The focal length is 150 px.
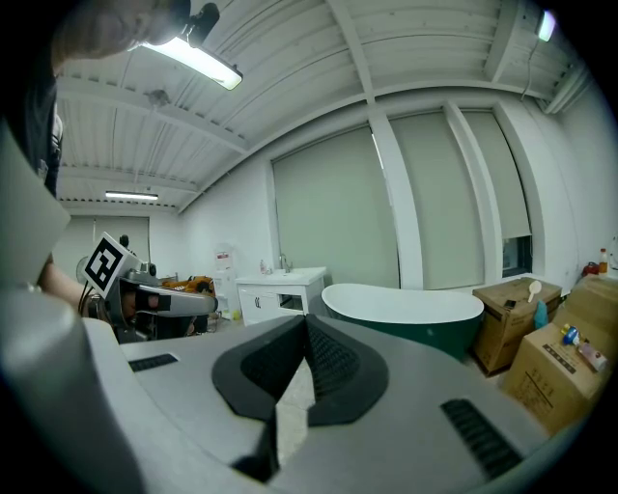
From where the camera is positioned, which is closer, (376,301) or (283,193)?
(376,301)

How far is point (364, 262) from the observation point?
161.2 centimetres

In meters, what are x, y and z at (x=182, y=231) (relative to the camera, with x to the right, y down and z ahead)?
(-3.908, -0.406, 3.670)

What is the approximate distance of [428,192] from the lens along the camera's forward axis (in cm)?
126.9

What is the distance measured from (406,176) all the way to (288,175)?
156.9cm

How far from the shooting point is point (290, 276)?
1.514 meters

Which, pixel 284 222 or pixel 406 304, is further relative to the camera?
pixel 284 222

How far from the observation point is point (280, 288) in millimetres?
1366

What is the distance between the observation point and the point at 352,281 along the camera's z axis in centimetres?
167.6

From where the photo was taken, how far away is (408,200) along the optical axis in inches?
49.44

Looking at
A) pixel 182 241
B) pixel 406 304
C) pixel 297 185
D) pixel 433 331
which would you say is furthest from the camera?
pixel 182 241

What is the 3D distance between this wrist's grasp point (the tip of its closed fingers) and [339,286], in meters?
1.412

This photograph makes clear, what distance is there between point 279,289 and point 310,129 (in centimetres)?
206.1

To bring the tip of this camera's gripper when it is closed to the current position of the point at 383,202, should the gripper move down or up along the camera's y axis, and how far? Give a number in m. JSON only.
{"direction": "up", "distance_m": 0.525}

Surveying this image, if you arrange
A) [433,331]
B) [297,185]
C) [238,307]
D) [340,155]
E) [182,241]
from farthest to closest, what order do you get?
[182,241], [238,307], [297,185], [340,155], [433,331]

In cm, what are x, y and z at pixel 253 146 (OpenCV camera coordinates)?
(-85.6, -150.2, 190.6)

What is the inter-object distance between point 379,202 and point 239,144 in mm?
2144

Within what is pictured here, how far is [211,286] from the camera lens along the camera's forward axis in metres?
2.465

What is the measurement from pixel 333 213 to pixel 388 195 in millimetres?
677

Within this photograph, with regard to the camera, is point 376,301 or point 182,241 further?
point 182,241

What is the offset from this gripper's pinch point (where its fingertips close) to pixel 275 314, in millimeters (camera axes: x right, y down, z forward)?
(-344, 675, 1305)

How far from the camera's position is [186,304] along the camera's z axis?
0.145 m

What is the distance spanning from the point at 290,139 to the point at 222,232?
2036mm

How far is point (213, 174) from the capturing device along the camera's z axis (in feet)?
8.134

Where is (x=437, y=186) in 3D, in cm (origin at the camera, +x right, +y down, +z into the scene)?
(138.5, -62.2, 121.2)

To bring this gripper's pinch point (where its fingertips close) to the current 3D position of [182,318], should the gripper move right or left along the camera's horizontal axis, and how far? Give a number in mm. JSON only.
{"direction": "left", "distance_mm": 164}

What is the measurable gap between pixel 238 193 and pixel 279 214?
93.1 centimetres
